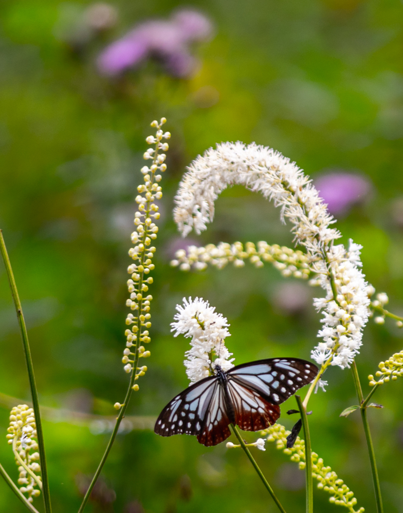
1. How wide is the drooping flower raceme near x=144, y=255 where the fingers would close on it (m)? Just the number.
0.011
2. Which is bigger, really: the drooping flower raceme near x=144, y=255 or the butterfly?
drooping flower raceme
